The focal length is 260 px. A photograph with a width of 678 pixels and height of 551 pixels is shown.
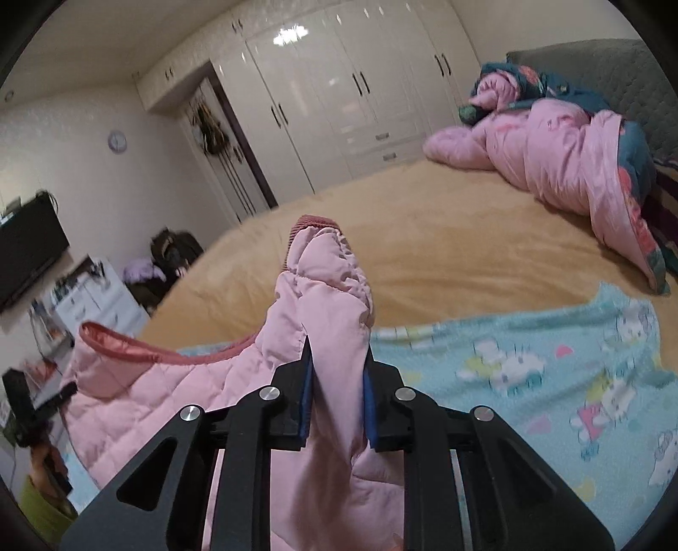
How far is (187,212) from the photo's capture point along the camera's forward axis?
2.57 metres

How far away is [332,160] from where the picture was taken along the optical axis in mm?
2296

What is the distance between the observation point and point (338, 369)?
94 mm

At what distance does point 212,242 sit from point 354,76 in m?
2.42

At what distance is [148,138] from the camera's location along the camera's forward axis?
2.02 m

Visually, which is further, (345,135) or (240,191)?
(240,191)

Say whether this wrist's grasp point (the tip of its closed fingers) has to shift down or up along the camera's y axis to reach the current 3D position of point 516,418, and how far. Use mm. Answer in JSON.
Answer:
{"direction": "down", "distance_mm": 126}

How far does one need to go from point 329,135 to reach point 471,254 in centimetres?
212.8

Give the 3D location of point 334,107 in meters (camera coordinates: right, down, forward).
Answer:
(-0.023, -1.575, 2.004)

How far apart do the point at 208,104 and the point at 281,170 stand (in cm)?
128.1

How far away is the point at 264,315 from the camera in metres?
0.60

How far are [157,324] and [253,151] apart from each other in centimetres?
204.2

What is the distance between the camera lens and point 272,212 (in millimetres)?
1542

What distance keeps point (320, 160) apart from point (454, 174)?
1.63m

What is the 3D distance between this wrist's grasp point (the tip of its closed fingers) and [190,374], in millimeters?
121

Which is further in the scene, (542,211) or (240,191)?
(240,191)

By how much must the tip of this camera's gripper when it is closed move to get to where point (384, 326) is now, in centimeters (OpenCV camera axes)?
(7.9, 4.4, 30.1)

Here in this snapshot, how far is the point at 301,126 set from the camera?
2125 millimetres

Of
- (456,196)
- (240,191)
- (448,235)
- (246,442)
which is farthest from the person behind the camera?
(240,191)

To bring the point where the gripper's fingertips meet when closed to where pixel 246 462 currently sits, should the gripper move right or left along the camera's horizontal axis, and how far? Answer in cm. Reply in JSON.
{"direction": "left", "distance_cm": 2.3}

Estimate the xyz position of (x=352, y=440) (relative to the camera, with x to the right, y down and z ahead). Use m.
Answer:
(0.006, 0.060, 0.085)

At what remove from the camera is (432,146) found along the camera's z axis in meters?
1.16

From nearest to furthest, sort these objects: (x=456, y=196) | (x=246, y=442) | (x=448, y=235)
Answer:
(x=246, y=442)
(x=448, y=235)
(x=456, y=196)

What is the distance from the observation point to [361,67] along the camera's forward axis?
5.772 ft

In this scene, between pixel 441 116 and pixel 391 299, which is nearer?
pixel 391 299

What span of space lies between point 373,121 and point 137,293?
2402 millimetres

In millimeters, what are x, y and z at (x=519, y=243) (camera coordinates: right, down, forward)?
(402, -80, 467)
